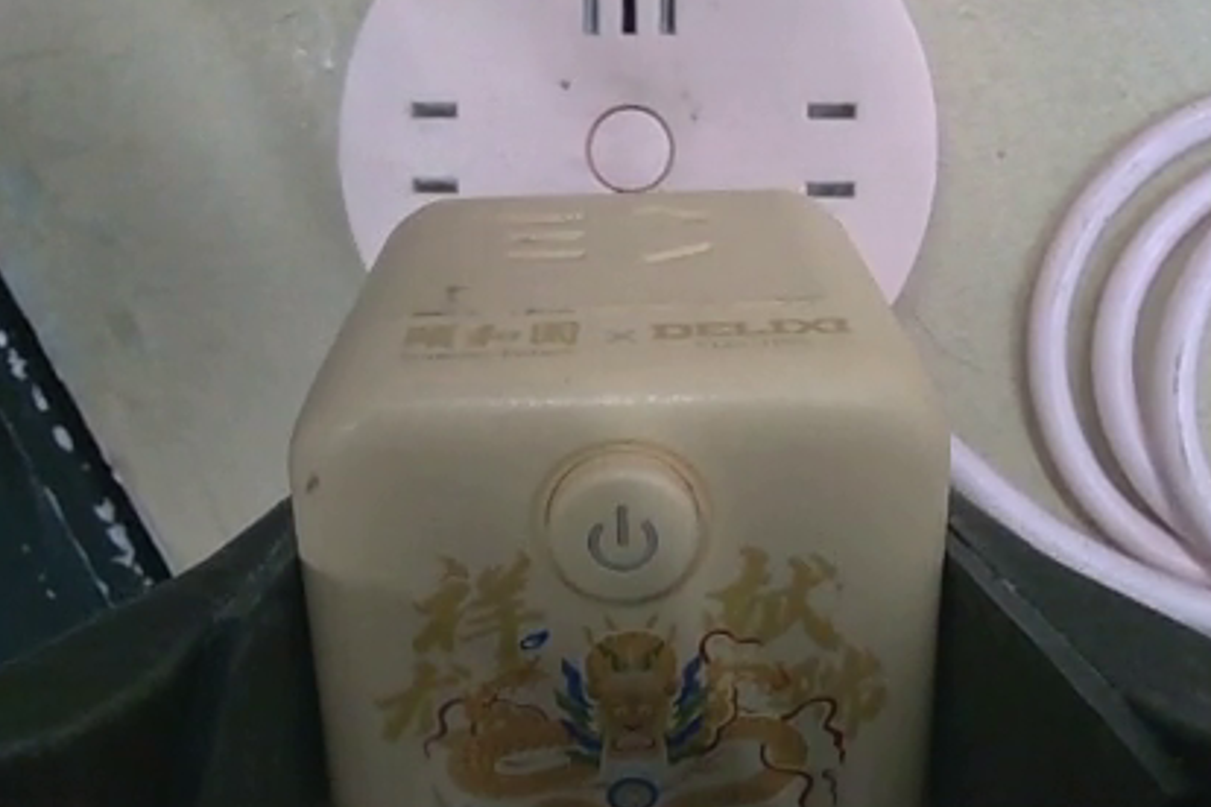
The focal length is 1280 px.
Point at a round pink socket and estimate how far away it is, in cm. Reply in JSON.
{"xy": [636, 30], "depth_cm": 20.8}
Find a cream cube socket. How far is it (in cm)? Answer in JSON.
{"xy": [618, 469], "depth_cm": 10.2}
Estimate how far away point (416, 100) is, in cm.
21.4
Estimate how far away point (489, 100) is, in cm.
21.3
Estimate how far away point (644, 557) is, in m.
0.104
